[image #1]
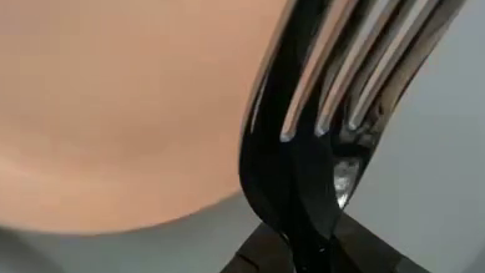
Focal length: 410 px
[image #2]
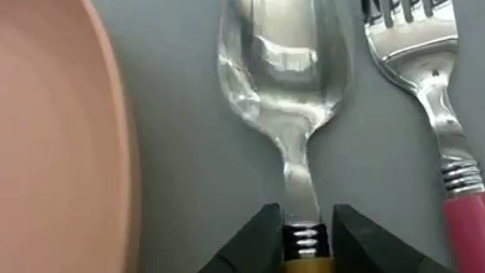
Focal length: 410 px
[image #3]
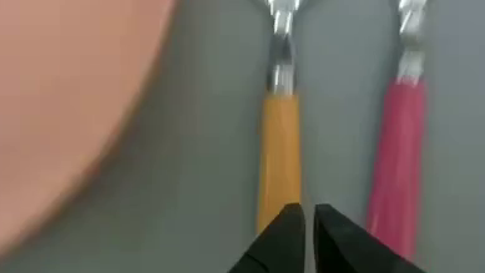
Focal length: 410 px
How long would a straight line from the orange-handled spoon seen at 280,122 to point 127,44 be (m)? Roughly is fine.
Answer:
0.07 metres
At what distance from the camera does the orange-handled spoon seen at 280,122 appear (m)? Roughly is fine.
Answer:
0.16 metres
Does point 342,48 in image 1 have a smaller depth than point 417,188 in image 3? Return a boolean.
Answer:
true
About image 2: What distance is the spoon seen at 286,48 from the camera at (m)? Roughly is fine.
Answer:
0.13 metres
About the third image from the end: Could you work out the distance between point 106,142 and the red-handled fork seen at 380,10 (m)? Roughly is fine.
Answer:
0.17 metres
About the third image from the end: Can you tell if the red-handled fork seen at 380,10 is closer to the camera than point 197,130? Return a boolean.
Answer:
true
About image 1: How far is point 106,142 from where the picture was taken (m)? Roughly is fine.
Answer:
0.22 metres
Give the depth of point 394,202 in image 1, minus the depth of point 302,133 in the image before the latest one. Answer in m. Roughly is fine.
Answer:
0.11 metres
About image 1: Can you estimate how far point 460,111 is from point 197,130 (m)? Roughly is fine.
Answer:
0.16 metres
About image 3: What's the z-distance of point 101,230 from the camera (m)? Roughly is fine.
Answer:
0.18 metres
